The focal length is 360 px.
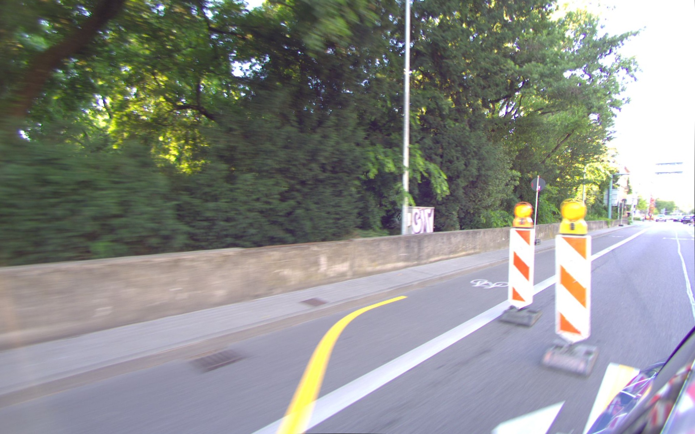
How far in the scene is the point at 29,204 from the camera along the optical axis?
4.49m

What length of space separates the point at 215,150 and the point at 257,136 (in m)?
0.90

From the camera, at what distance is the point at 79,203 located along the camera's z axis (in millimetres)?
4920

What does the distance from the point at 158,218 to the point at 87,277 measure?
65.3 inches

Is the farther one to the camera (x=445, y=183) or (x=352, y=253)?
(x=445, y=183)

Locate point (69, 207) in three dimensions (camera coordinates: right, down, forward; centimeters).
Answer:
(-369, -7, 484)

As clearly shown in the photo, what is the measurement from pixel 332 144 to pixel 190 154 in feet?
10.3

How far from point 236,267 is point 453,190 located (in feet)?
29.4

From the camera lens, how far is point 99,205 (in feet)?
16.1

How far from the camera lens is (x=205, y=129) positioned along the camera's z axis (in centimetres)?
667

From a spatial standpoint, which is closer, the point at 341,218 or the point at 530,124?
the point at 341,218

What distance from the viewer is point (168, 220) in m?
6.11

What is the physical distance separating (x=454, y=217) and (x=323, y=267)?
296 inches

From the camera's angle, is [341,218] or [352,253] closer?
[352,253]

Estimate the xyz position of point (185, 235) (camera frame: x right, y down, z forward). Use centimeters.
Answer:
(-252, 36, 573)

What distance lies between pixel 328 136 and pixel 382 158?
162cm

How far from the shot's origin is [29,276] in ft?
12.0

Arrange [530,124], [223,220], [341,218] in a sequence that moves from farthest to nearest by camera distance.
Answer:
[530,124]
[341,218]
[223,220]

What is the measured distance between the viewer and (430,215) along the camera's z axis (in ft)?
38.3

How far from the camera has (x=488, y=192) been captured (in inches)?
563

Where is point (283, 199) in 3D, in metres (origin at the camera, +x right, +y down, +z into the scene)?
(-1.39, -0.30, 8.45)

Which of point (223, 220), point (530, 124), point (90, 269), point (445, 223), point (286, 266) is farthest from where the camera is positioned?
point (530, 124)

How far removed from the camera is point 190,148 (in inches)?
306
